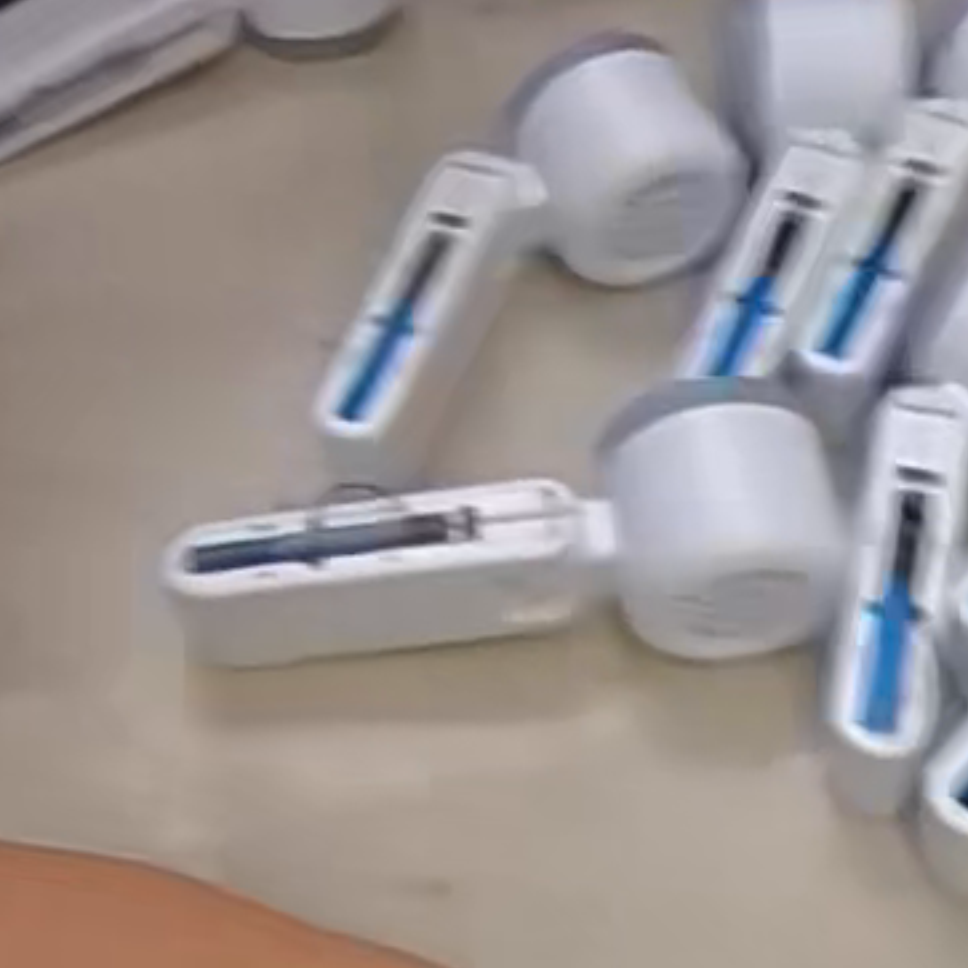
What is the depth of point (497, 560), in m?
0.459
